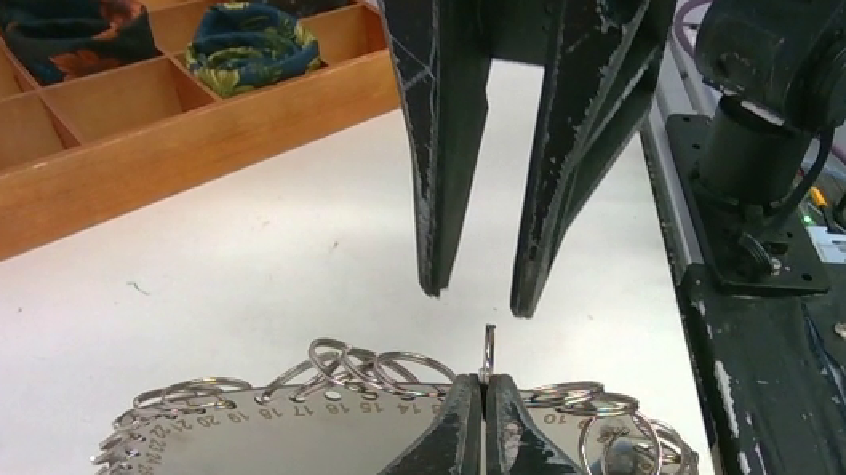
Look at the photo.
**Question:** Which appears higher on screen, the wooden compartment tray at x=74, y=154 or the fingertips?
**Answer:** The wooden compartment tray at x=74, y=154.

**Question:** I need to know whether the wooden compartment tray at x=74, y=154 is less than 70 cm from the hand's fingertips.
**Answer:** Yes.

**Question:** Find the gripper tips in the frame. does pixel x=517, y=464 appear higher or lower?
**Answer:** Lower.

